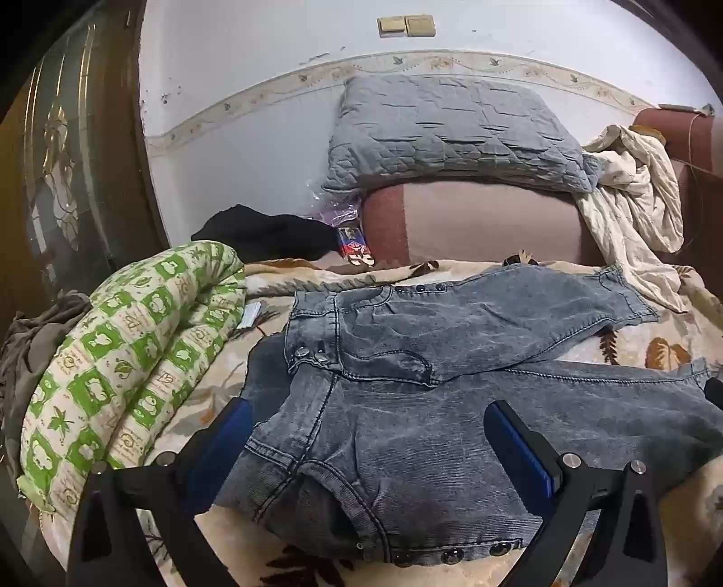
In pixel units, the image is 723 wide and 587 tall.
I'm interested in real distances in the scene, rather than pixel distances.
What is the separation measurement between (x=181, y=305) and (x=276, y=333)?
0.14 metres

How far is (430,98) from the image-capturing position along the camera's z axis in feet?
1.62

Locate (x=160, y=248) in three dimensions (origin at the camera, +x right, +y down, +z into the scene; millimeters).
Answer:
(-811, -276, 856)

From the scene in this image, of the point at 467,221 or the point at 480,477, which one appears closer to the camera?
the point at 480,477

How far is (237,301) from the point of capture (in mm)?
419

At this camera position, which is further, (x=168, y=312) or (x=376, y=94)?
(x=376, y=94)

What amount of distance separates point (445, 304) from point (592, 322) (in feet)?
0.70

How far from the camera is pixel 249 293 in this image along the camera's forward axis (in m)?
0.47

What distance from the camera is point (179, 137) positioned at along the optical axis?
73.0 centimetres

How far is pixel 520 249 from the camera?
511mm

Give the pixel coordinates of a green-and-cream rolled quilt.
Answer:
[127,361]

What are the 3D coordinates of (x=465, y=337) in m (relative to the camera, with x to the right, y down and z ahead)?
(0.112, 0.022, 0.298)

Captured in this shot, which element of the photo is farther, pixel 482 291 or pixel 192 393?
pixel 482 291

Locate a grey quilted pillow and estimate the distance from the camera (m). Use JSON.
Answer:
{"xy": [452, 131], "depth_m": 0.460}

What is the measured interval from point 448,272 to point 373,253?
0.607 ft

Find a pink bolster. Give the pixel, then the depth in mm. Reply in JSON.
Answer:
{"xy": [475, 226], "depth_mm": 521}

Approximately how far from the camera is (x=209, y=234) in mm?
643

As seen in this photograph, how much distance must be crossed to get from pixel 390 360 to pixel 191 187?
106.3cm

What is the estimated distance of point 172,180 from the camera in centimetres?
82.8

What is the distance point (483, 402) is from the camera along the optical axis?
8.90 inches
